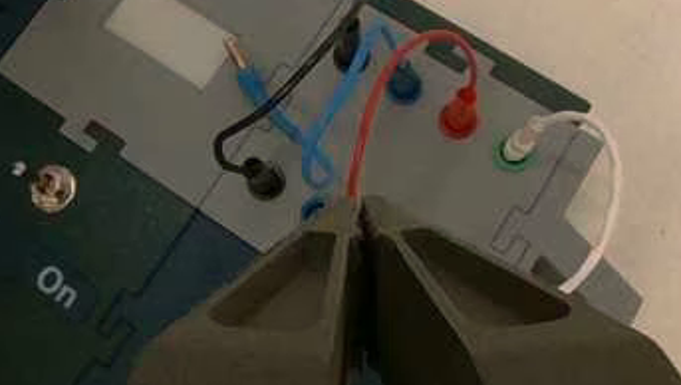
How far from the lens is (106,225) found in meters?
0.30

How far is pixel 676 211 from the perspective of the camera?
0.39 m

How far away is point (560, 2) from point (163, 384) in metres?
0.36

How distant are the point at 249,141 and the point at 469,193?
8.1 centimetres

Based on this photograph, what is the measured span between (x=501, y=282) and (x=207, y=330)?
0.04 m

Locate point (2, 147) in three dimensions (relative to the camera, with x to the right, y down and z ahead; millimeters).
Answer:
(-126, -17, 312)

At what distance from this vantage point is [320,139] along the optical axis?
1.006 ft

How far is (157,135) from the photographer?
31.0cm

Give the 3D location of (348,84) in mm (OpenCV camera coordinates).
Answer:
(3, -40, 306)

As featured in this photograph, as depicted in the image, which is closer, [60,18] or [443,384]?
[443,384]

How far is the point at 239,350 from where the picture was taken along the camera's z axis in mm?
85

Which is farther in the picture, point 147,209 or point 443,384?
point 147,209

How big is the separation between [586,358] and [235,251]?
22.7cm

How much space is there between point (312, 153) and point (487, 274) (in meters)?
0.20

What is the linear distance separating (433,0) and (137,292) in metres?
0.20

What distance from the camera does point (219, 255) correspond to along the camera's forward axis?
302 millimetres

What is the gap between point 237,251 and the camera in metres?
0.30

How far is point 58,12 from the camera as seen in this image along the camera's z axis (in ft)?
1.05

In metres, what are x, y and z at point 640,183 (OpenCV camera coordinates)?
(0.135, -0.005, 0.387)

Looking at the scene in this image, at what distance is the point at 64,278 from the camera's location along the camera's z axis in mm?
303
